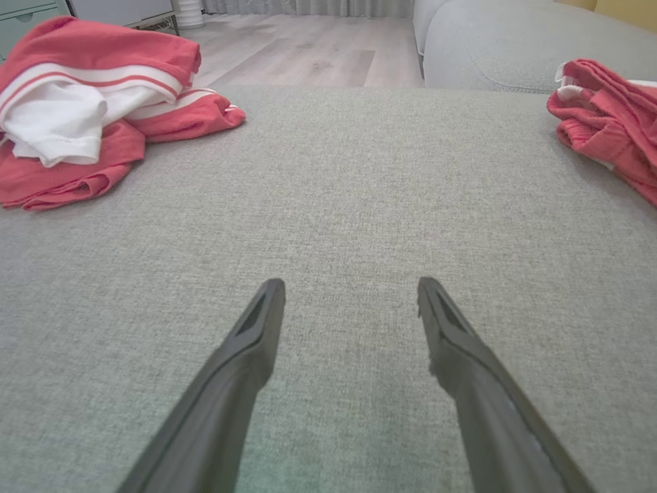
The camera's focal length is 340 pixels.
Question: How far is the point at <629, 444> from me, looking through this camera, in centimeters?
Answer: Approximately 9.9 cm

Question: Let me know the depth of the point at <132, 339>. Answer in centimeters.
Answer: Approximately 14.1 cm

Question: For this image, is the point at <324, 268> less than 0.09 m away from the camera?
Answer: No

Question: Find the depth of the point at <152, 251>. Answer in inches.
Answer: Approximately 7.0 in

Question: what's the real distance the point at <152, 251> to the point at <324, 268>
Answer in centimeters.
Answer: Approximately 9.1 cm

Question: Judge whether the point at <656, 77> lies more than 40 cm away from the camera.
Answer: Yes

